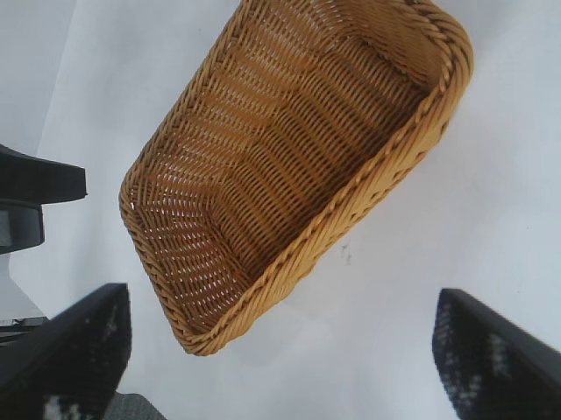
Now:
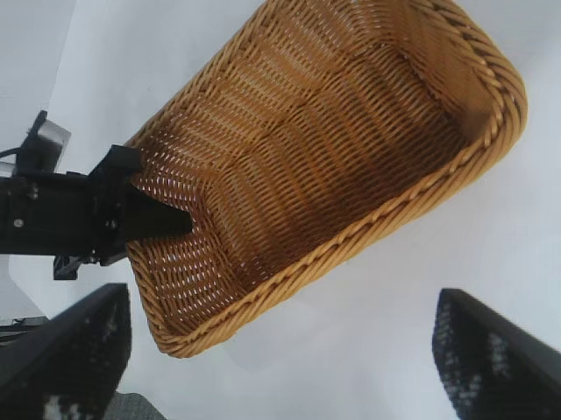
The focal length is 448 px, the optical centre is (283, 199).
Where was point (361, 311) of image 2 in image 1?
[360, 312]
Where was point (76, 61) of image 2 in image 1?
[77, 63]
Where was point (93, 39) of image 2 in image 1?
[93, 41]
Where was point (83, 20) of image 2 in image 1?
[84, 22]
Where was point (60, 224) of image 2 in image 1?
moved
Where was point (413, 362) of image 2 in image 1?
[411, 362]
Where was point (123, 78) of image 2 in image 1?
[123, 79]
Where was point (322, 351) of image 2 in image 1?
[321, 351]
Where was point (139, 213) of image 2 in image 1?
moved
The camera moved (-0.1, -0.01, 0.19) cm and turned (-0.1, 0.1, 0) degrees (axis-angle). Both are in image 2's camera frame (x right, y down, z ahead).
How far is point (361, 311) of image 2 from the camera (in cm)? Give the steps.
Same point in image 1: (360, 312)
Lens distortion: small
With the camera's turn undone = (360, 312) rotated by (0.1, -0.1, 0) degrees = (359, 311)
Parallax in x = 359 - 361 = -2 px, too small to triangulate
Depth: about 33.2 cm
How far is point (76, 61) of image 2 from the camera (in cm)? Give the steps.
Same point in image 1: (77, 63)
Lens distortion: small
With the camera's turn undone = (77, 63) rotated by (0.1, -0.1, 0) degrees = (76, 62)
Parallax in y = 62 - 61 = 1 px, too small to triangulate
Depth: about 63.8 cm
